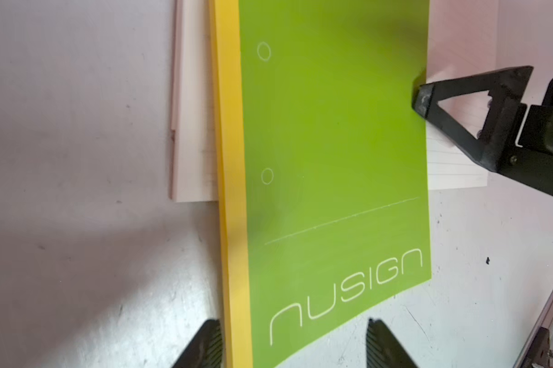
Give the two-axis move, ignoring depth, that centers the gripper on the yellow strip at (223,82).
I'd say 2.6 centimetres to the left and 6.2 centimetres up.
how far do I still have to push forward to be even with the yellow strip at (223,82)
Approximately 5.5 centimetres.
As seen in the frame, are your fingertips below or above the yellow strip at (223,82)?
The fingertips appear below the yellow strip at (223,82) in the frame.
